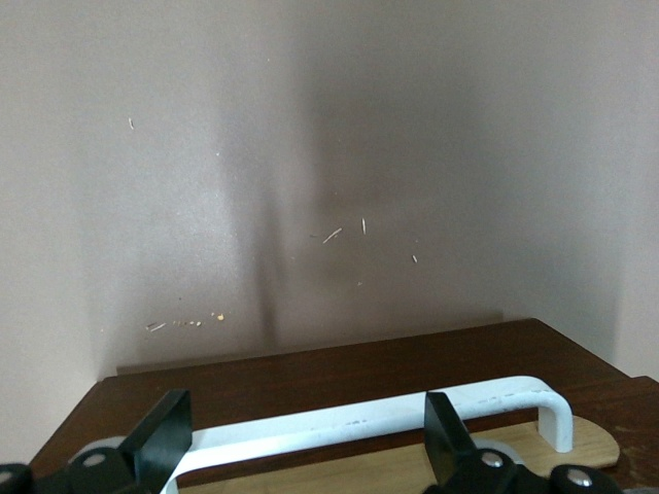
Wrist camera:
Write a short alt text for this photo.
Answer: White handle near a scuffed wall
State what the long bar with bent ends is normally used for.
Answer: gripping and pulling or lifting
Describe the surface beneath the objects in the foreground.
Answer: dark brown wooden surface
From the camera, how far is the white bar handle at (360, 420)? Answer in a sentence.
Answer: It's 16.5 centimetres away.
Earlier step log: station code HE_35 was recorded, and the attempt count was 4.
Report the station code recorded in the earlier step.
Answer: HE_35
